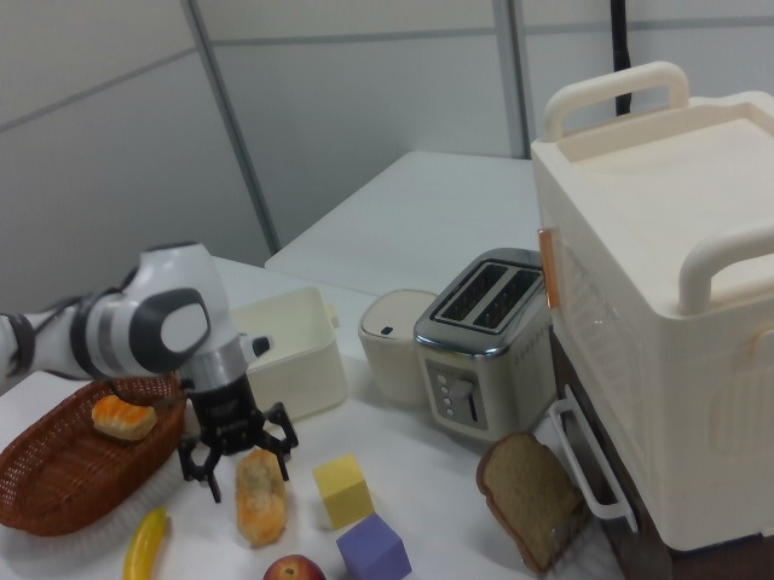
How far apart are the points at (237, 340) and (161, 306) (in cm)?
14.2
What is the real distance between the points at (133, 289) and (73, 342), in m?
0.088
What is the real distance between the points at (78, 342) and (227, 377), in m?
0.179
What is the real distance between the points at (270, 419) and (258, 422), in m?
0.017
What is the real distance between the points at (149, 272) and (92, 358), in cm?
11.3
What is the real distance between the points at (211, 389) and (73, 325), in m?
0.182
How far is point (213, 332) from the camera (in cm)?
88.7
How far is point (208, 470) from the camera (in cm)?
95.8
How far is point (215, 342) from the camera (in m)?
0.890
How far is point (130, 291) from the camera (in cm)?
82.4
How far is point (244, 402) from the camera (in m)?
0.932
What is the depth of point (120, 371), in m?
0.811
